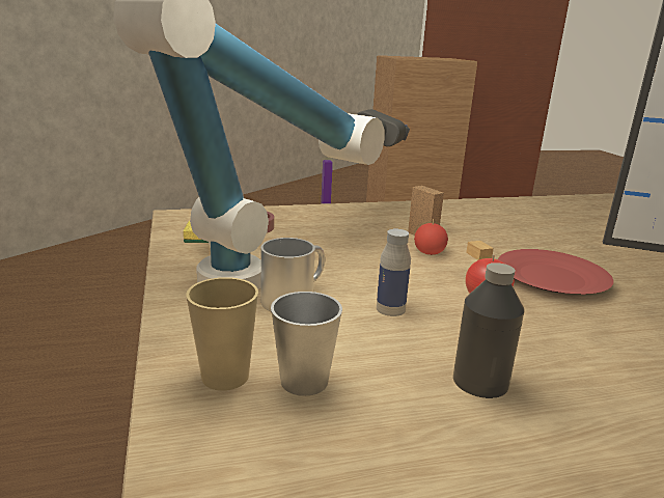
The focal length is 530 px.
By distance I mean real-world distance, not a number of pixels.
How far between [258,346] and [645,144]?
1.844ft

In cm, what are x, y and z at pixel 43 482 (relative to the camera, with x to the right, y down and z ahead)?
(-76.1, 61.6, 140.7)

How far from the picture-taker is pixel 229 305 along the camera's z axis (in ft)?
2.045

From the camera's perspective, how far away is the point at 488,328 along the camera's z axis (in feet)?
1.888

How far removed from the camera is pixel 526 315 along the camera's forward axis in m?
0.794

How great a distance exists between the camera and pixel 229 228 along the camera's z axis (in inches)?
29.81

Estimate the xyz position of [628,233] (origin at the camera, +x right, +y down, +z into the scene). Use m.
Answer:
(0.406, -0.021, 0.733)

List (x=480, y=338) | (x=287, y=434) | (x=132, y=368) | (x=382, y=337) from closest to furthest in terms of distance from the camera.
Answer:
(x=287, y=434)
(x=480, y=338)
(x=382, y=337)
(x=132, y=368)

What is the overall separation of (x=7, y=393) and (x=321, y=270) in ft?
4.738

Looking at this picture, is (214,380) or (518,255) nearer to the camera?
(214,380)

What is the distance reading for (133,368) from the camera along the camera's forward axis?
6.206 ft

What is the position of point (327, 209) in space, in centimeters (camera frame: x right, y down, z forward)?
(-1.1, -9.2, 123.4)

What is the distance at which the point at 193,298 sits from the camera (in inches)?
23.26

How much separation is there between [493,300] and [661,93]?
35.5 centimetres

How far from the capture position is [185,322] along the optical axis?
732 millimetres

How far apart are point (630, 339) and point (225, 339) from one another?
0.557 metres

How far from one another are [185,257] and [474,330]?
21.53 inches

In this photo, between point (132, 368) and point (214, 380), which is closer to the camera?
point (214, 380)

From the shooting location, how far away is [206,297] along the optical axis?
61.1 centimetres

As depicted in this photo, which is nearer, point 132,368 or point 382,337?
point 382,337

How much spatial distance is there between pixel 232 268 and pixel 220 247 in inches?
1.46

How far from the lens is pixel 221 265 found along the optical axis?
0.805m

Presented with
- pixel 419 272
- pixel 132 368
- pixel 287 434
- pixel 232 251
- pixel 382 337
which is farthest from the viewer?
pixel 132 368
